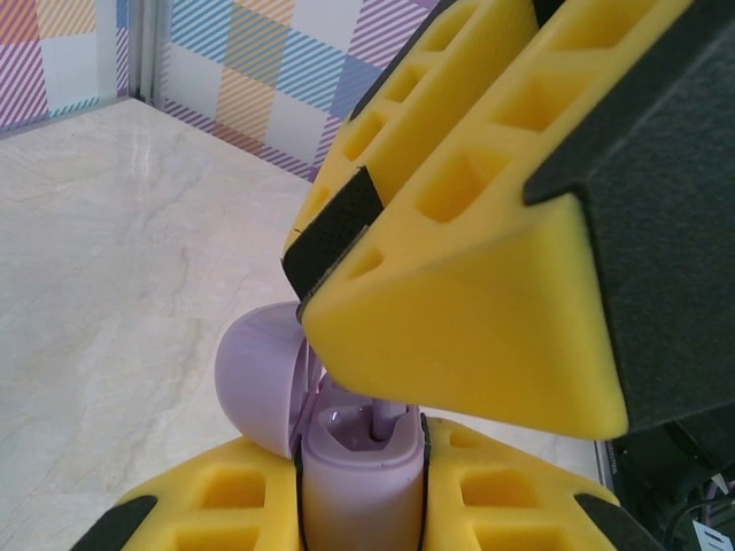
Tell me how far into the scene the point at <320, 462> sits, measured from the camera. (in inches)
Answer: 2.5 inches from the camera.
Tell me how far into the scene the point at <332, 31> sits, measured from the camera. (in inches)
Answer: 23.9 inches from the camera.
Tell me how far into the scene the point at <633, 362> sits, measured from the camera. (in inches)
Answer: 1.8 inches from the camera.
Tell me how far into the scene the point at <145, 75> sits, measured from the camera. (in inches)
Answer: 27.0 inches from the camera.
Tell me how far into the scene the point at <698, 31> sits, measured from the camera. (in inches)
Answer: 1.4 inches from the camera.
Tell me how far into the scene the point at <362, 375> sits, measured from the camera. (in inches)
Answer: 2.5 inches from the camera.
